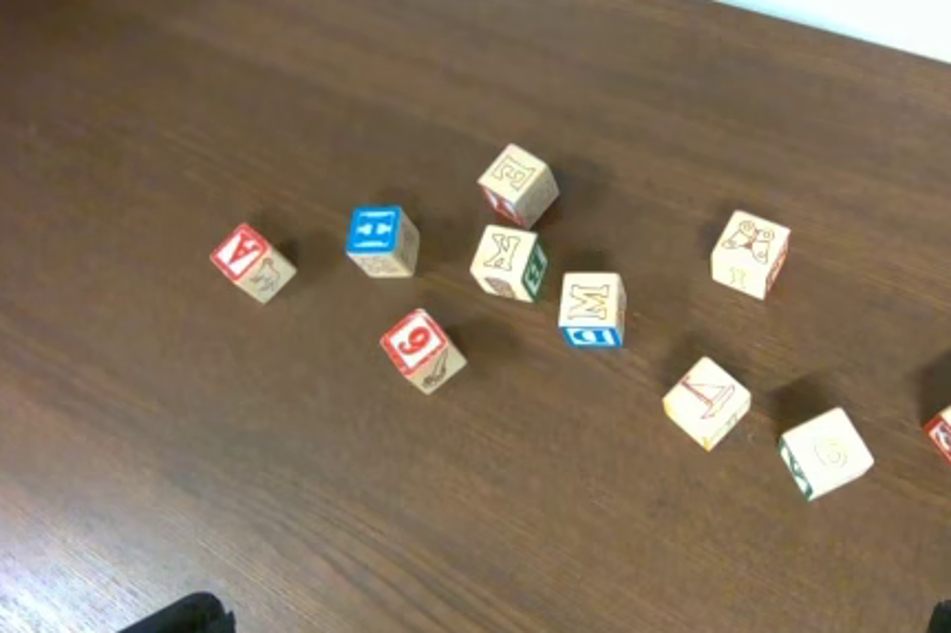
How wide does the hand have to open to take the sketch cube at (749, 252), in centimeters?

3.5 cm, roughly.

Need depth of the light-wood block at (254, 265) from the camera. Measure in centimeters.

Roughly 42.3 cm.

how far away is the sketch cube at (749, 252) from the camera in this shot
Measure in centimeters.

It's 36.6 cm away.

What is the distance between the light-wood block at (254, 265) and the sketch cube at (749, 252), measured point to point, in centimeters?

Close to 28.5 cm.

